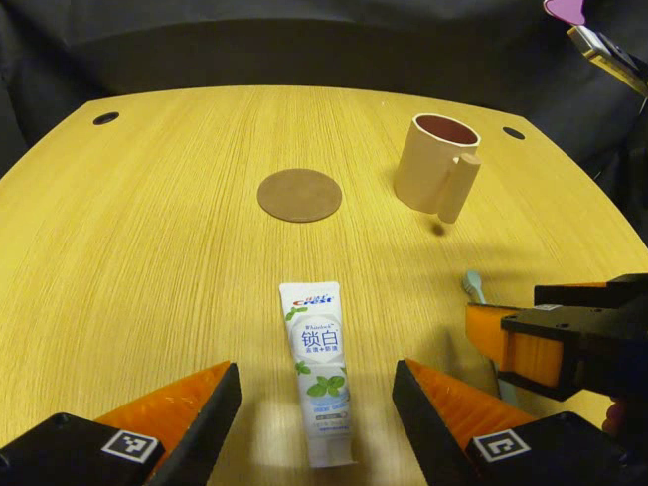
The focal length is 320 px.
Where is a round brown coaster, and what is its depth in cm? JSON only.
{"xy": [299, 195], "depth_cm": 32.9}
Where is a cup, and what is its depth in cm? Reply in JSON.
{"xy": [436, 163], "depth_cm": 28.3}
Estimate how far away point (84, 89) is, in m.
0.471
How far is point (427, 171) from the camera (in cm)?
29.4
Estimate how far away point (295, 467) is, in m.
0.156
